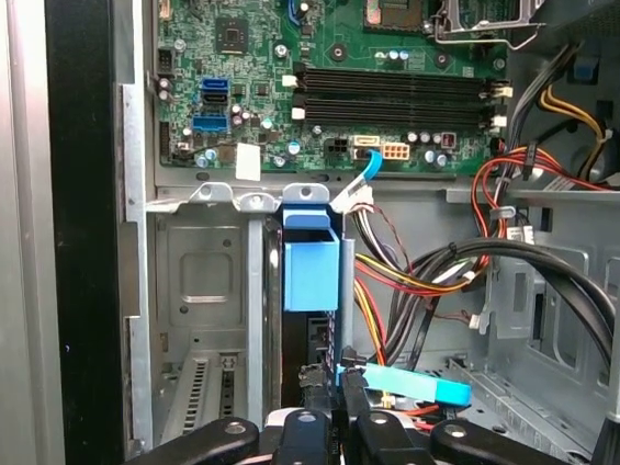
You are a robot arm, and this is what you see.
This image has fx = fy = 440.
Prompt: what's the real distance the disk @ (311,275) to the point at (498,169)
In meters, please.
Response: Around 0.226m.

Prompt: What's the depth to the disk @ (311,275) in meters?
Response: Depth: 0.169m.

Prompt: Estimate depth: the point at (169,151). In meters, please.
Response: The depth is 0.293m.

Prompt: How far back from the lens is the point at (41,250) in meters?
Response: It's roughly 0.302m from the lens.

Prompt: The point at (543,121) is how far from the camera in meters?
Response: About 0.346m.

Prompt: Camera-to-point at (188,245) range in meters?
Response: Maybe 0.317m.

